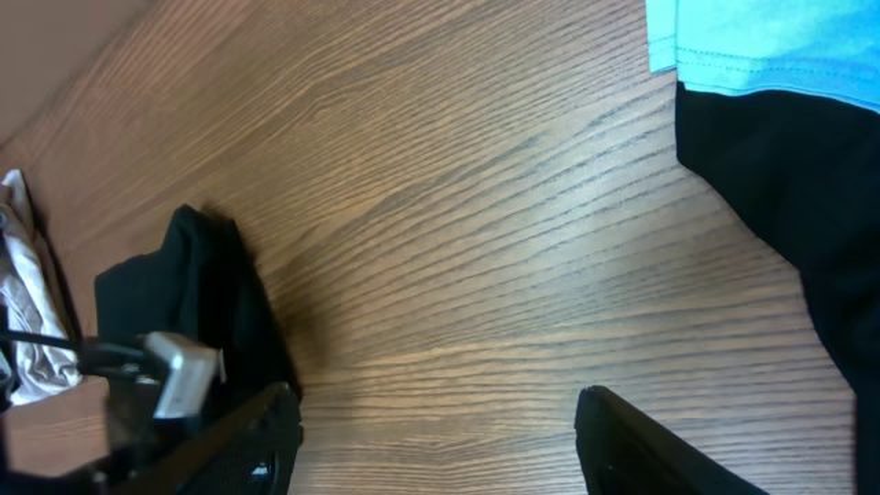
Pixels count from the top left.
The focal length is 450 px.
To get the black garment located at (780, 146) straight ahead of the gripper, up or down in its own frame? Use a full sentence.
For pointing at the black garment located at (780, 146), the required vertical shift in gripper coordinates is up.
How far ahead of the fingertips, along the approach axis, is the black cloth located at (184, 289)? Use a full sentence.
Only counting the approach direction, the black cloth located at (184, 289) is forward of the fingertip plane by 289 mm.
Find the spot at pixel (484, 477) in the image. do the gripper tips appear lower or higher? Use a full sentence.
The gripper tips are higher in the image.
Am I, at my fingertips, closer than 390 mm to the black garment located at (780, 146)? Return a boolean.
True
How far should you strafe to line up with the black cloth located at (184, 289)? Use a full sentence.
Lining my fingers up with the black cloth located at (184, 289) takes a sideways move of 238 mm left.
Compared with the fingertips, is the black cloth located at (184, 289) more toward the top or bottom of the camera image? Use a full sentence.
The black cloth located at (184, 289) is nearer the top of the camera image than the fingertips.
